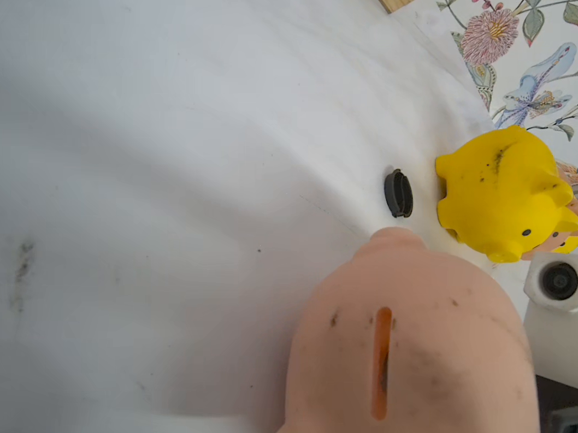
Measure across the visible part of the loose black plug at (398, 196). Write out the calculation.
Real span ≈ 3.4 cm
Opposite edges: (394, 169), (402, 217)
Apparent span = sqrt((402 - 394)^2 + (217 - 169)^2) = 49 px
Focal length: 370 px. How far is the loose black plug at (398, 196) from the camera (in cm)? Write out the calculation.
Depth = focal length * real span / apparent span = 370 * 3.4 / 49 = 25.7 cm
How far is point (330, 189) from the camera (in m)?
0.22
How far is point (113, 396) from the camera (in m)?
0.11
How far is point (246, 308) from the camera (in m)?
0.16
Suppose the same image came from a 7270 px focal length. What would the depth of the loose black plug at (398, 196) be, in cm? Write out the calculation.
Depth = focal length * real span / apparent span = 7270 * 3.4 / 49 = 504.4 cm
